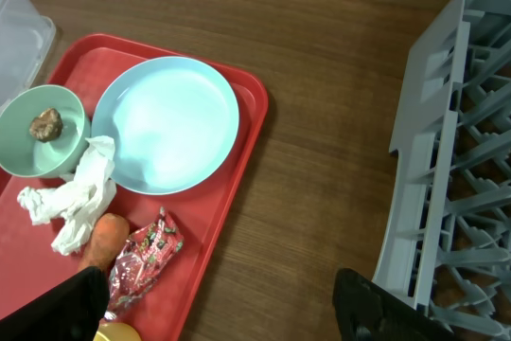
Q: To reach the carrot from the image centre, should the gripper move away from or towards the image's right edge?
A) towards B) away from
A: B
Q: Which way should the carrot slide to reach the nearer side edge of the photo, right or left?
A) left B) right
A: A
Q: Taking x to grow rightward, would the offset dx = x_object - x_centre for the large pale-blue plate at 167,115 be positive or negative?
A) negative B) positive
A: A
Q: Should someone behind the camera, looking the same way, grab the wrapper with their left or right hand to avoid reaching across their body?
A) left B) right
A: A
